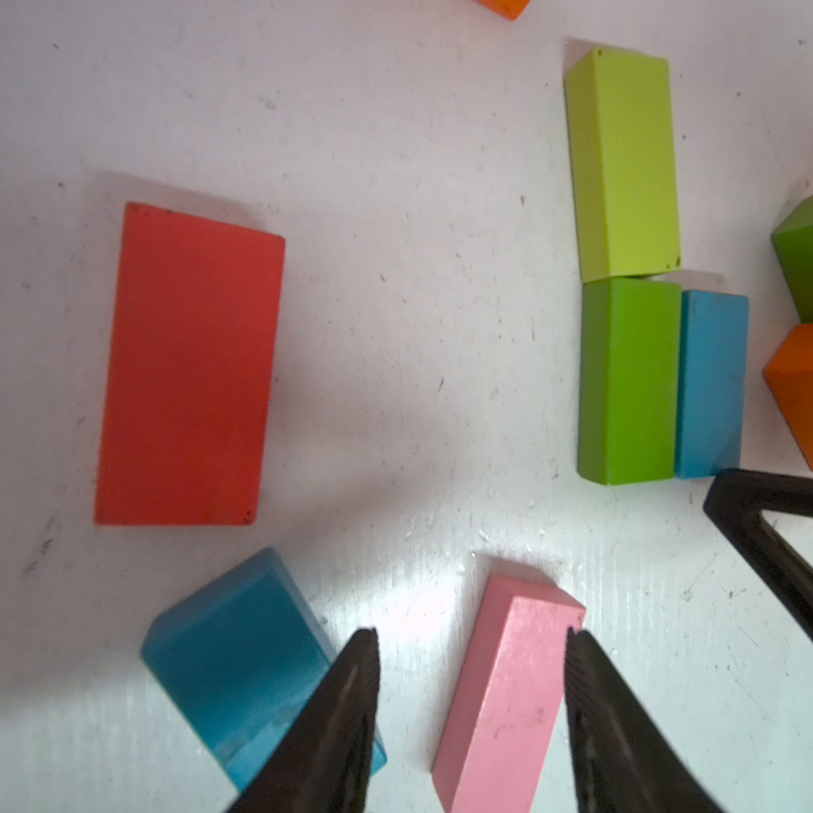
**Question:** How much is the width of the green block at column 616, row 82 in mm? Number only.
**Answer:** 32

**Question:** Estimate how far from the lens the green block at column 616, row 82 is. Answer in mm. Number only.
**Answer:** 132

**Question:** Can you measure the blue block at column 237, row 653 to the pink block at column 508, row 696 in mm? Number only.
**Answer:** 75

